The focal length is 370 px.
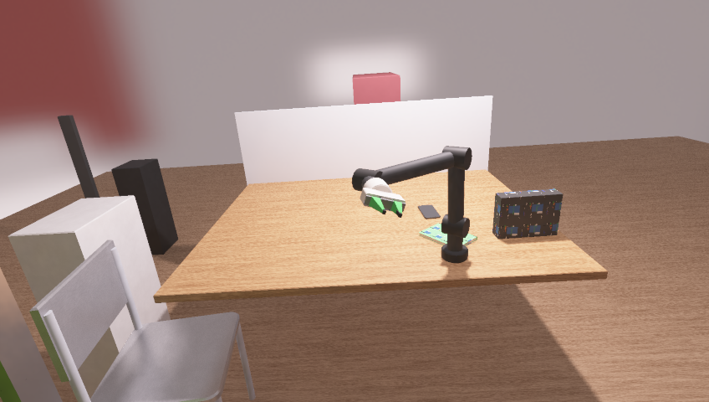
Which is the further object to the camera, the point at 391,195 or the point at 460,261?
the point at 460,261

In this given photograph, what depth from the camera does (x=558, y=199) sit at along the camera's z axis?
51.70 inches

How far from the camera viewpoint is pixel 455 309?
7.179 ft

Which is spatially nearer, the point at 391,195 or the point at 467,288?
the point at 391,195

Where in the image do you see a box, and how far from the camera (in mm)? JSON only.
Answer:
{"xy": [527, 213], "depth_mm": 1330}

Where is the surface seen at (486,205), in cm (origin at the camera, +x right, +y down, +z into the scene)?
(59.5, 2.1, 166.9)

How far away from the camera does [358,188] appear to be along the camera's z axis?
3.498ft

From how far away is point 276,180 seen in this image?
7.232 ft

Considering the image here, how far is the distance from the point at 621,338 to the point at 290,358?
1.70m

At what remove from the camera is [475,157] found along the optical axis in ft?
7.07

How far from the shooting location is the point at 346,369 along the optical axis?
1814 mm

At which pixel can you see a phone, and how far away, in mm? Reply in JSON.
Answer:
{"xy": [429, 212], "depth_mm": 1618}

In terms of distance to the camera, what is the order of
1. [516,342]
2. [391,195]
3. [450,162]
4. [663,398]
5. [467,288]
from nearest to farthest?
[391,195]
[450,162]
[663,398]
[516,342]
[467,288]

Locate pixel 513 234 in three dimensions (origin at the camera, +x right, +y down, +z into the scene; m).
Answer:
(0.585, 0.121, 1.358)

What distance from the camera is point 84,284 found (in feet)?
3.90

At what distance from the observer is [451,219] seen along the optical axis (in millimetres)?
1195

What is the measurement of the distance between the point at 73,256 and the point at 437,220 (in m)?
1.41

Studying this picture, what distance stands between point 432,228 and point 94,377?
61.93 inches

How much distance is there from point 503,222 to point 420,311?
1037 mm
